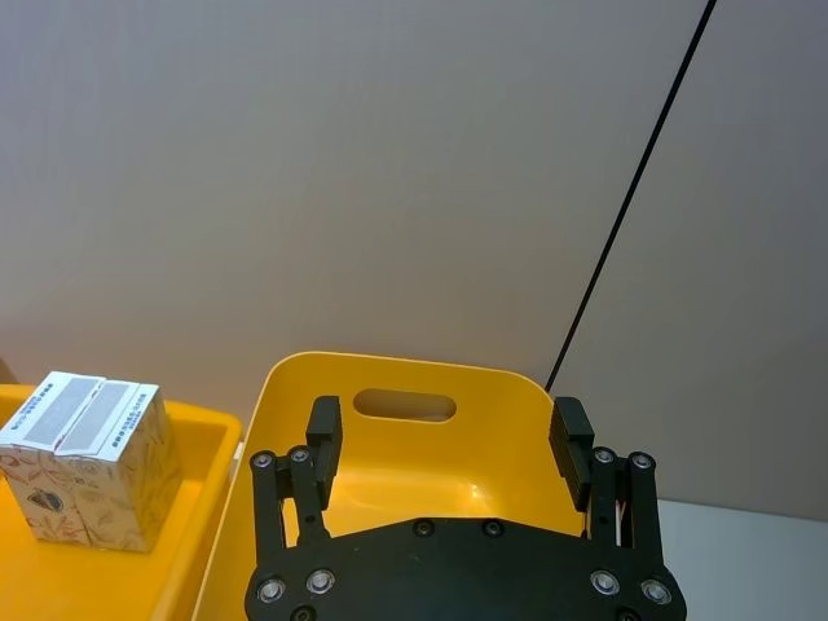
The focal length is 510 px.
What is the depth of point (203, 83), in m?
0.276
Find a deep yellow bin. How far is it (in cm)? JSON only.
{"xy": [49, 581], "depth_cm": 31.7}
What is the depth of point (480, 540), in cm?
11.5
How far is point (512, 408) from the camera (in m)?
0.396
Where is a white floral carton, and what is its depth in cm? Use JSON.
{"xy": [42, 485], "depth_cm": 29.7}
